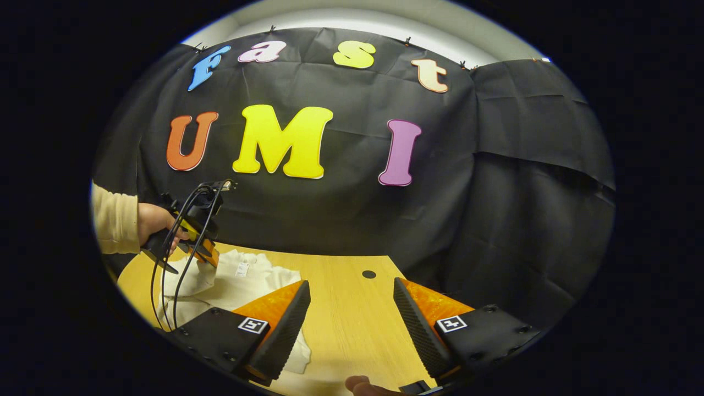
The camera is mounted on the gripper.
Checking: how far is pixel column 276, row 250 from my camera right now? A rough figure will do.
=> approx. 67cm
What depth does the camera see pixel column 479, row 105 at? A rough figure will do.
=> approx. 64cm
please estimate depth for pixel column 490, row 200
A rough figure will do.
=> approx. 61cm
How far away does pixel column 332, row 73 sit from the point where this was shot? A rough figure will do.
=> approx. 58cm
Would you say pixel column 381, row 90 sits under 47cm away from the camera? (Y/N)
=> N
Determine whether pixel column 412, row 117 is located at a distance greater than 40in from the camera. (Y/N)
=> N
